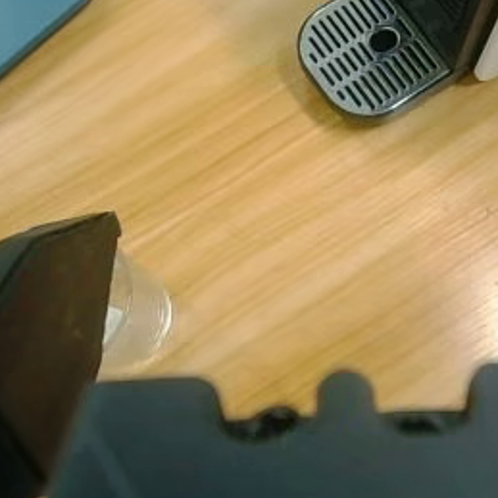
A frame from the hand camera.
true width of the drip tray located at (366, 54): 7.2 cm
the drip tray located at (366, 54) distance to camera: 35.7 cm
